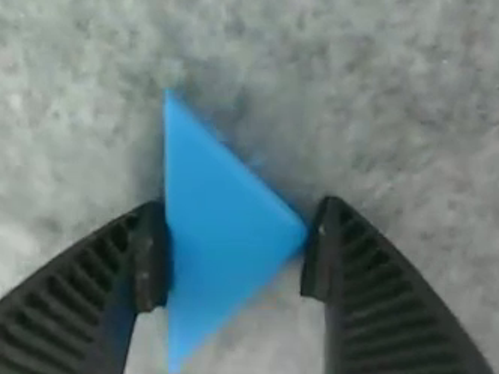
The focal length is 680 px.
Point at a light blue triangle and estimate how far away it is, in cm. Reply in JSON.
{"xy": [214, 194], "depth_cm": 11.4}
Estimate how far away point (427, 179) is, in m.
0.122
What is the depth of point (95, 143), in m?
0.119
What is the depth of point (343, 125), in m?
0.119
